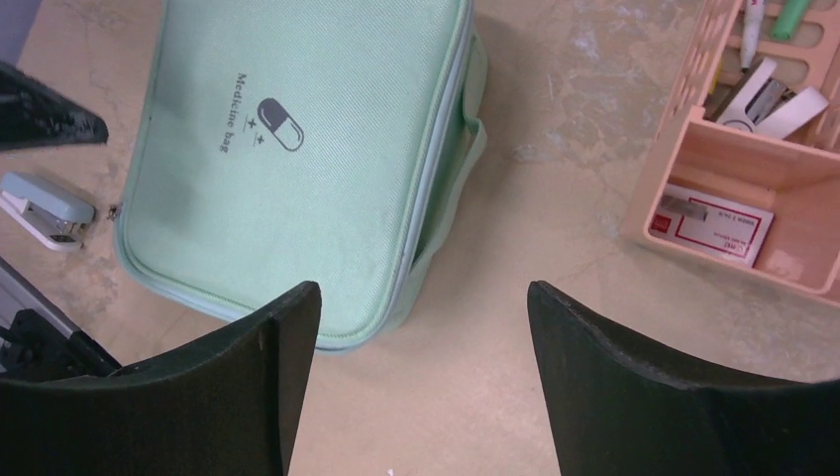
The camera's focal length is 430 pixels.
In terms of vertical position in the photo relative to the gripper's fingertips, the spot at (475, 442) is further down.
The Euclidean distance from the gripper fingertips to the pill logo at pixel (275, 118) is 0.178 meters.
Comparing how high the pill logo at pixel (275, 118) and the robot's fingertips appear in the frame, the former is higher.
